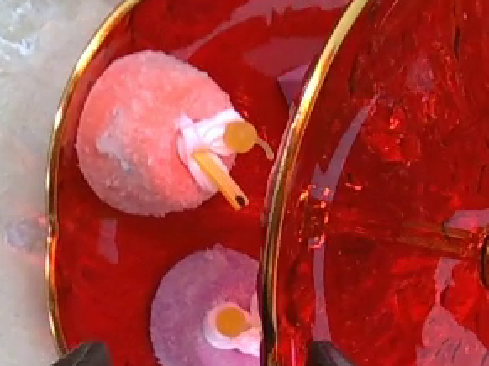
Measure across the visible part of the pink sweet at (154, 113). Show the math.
True size: about 5.4 cm
Edges: (133, 214), (167, 56)
Apparent size = sqrt((167 - 133)^2 + (214 - 56)^2) = 162 px
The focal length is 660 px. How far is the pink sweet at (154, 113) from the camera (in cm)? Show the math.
Distance from the camera = focal length * true size / apparent size = 660 * 5.4 / 162 = 22.0 cm
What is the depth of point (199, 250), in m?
0.256
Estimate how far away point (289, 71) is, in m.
0.260
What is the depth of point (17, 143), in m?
0.228
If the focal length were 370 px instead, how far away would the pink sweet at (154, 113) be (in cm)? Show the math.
Distance from the camera = focal length * true size / apparent size = 370 * 5.4 / 162 = 12.3 cm
